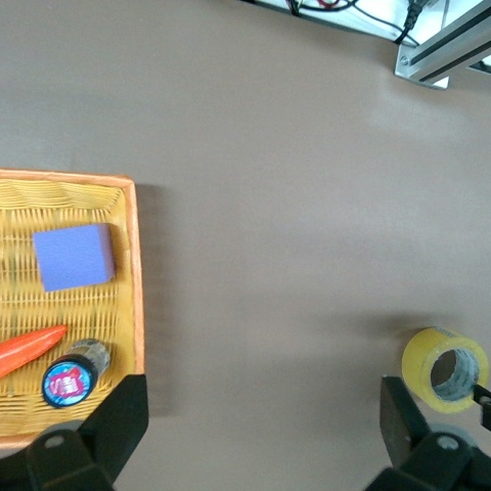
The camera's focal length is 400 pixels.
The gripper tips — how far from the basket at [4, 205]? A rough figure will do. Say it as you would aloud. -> four hundred ten millimetres
